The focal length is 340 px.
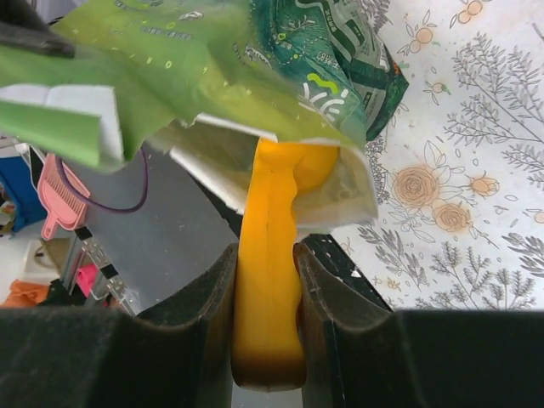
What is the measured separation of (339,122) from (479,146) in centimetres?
15.5

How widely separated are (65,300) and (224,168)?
3.069ft

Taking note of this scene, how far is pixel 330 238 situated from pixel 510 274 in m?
0.174

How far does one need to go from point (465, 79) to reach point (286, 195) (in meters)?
0.209

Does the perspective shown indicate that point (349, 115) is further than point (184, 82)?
Yes

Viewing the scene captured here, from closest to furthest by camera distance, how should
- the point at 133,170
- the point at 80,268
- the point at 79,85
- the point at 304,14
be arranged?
the point at 79,85 → the point at 304,14 → the point at 133,170 → the point at 80,268

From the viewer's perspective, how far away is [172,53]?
160 mm

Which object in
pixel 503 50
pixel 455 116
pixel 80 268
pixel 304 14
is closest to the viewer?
pixel 304 14

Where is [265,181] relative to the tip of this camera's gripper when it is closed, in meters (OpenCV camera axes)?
(-0.002, -0.031, 0.005)

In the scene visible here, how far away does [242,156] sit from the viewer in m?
0.182

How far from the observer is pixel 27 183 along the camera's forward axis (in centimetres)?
197.0

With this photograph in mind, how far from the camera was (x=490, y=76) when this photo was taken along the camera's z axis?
25.3 centimetres

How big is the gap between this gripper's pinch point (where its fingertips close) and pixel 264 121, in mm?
59

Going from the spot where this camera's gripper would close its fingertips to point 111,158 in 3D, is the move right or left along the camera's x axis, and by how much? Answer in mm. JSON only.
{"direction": "left", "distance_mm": 57}

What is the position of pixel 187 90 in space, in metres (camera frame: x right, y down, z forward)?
(-0.039, -0.054, 0.152)

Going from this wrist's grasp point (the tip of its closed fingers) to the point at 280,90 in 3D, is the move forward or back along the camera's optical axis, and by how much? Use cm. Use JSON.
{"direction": "forward", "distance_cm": 3.0}

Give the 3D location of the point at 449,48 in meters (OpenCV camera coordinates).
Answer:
(0.140, -0.127, 0.262)

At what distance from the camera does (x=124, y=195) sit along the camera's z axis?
616 millimetres

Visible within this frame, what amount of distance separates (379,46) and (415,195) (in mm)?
138

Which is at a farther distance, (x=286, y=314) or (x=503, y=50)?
(x=503, y=50)

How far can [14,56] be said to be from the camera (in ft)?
0.429

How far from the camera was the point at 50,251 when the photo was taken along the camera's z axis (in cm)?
187.2

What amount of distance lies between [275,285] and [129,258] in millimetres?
650

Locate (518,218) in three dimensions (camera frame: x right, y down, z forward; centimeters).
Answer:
(20.2, 0.9, 27.2)

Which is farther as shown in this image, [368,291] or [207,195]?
[207,195]

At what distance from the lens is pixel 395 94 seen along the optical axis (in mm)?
283

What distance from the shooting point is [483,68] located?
0.254 metres
